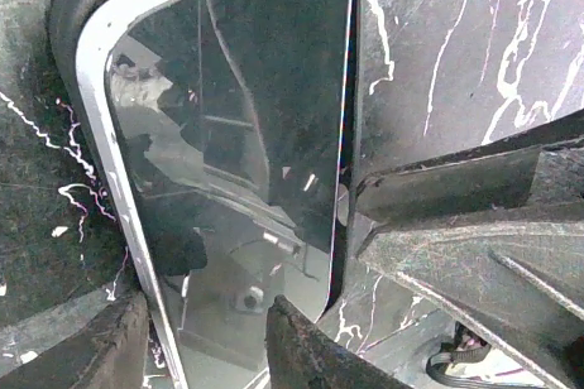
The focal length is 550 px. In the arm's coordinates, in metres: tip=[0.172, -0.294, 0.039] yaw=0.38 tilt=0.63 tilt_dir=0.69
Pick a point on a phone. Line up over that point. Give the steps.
Phone: pixel (202, 24)
Spot straight below the gripper: (194, 290)
Gap right in the picture ~ 0.005 m
Gap up in the picture ~ 0.072 m
Picture right, in the arm's axes = (cos(yaw), sin(yaw)) = (cos(0.38), sin(0.38)) = (0.929, 0.371)
Picture up, in the arm's axes = (-sin(yaw), cos(yaw)) = (-0.371, 0.929)
Move = gap right * picture right + gap up * picture up = 0.005 * (0.929, 0.371) + 0.072 * (-0.371, 0.929) = (-0.022, 0.069) m
Target = tip + move = (0.172, -0.294) + (-0.022, 0.069) = (0.150, -0.225) m
Length of the move = sqrt((-0.022)**2 + 0.069**2) = 0.072 m
Already lined up (within 0.02 m)? 0.072 >= 0.02, so no
